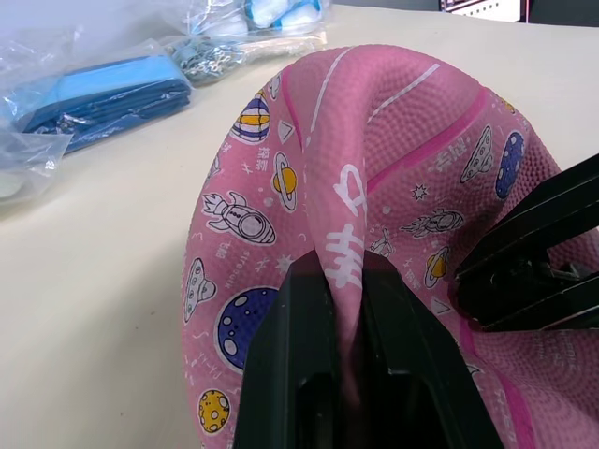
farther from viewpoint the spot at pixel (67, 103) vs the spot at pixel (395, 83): the spot at pixel (67, 103)
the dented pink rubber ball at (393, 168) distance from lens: 4.0 in
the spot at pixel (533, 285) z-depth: 4.1 in
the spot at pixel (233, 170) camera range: 4.8 in
